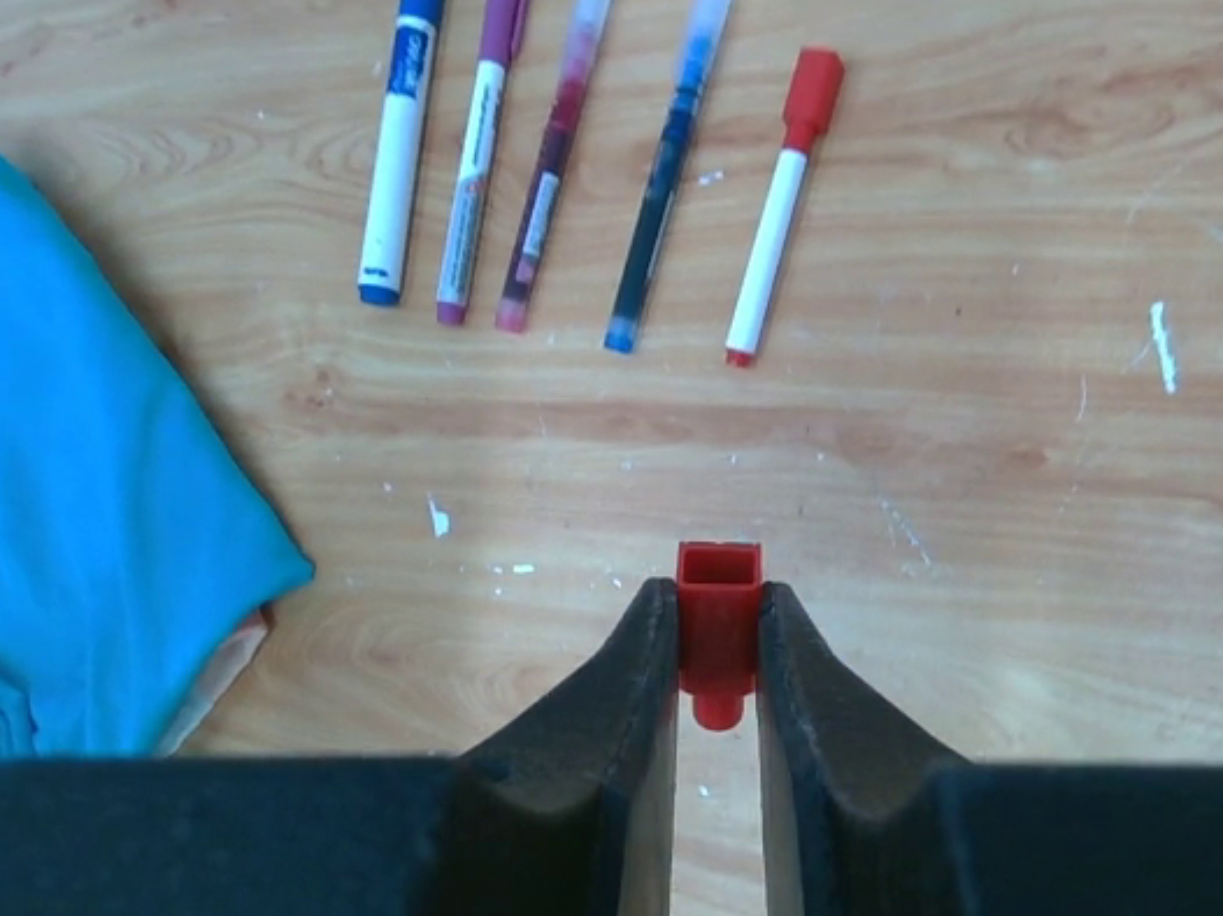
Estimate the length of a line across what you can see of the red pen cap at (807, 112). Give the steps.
Physical size ≈ 3.2 cm
Edge pixels: (799, 148), (824, 49)
Size in the image = √((824 - 799)² + (148 - 49)²) = 102 px
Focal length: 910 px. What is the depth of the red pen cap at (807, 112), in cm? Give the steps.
Distance = focal length · physical size / size in the image = 910 · 3.2 / 102 = 28.5 cm
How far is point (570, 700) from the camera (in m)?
0.10
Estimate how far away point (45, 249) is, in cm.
39.1
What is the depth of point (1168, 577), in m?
0.25
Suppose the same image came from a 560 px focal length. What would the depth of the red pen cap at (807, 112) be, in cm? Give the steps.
Distance = focal length · physical size / size in the image = 560 · 3.2 / 102 = 17.6 cm
